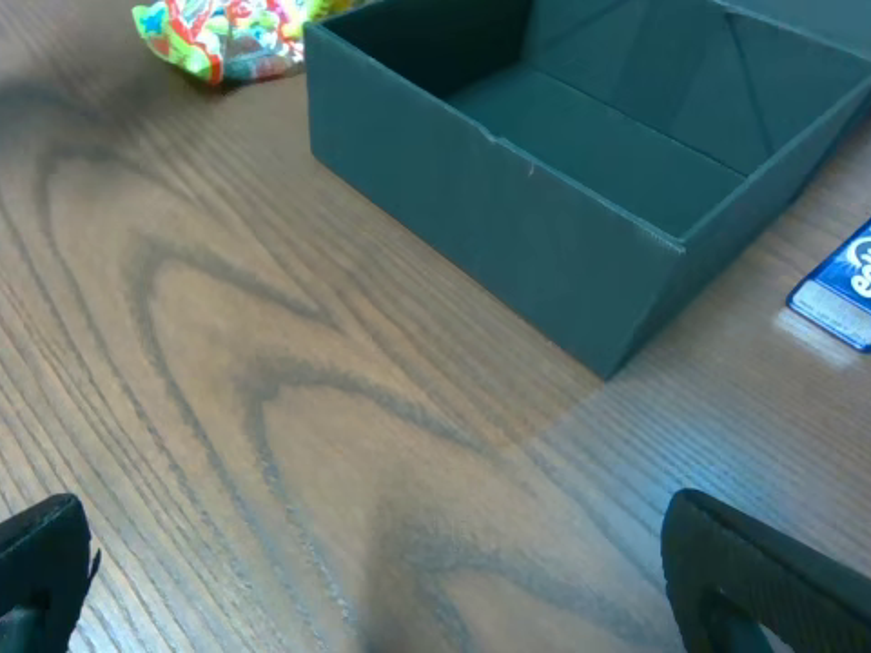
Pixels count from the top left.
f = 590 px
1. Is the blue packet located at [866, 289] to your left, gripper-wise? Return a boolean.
False
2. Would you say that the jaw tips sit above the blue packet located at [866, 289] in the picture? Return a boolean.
False
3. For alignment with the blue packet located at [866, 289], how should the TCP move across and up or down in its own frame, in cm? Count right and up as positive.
(21.8, -2.1)
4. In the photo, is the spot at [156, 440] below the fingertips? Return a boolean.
False
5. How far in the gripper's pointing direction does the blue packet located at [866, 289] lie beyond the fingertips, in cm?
16.9
